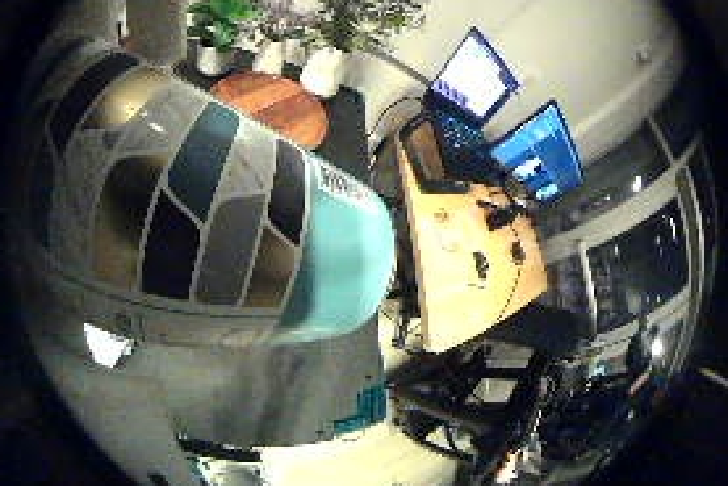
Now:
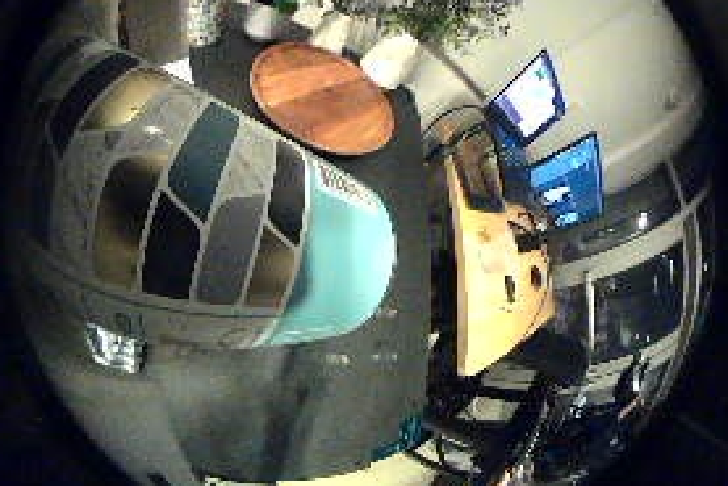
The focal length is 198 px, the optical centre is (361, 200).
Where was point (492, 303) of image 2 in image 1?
[459, 281]
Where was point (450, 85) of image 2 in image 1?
[392, 79]
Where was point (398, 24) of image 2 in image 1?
[317, 41]
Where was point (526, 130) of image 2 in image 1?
[479, 109]
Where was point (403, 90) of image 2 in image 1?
[351, 92]
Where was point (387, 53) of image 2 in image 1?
[318, 66]
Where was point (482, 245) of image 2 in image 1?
[441, 226]
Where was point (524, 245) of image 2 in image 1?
[495, 221]
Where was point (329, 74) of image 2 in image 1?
[273, 94]
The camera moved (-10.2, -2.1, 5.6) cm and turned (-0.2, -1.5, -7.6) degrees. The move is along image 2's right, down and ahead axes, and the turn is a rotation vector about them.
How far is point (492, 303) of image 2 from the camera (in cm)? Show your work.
Same point in image 1: (459, 281)
Lens distortion: too large to triangulate
Depth: about 43.5 cm
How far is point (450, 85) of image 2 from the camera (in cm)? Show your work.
Same point in image 1: (392, 79)
Lens distortion: too large to triangulate
Depth: about 58.5 cm
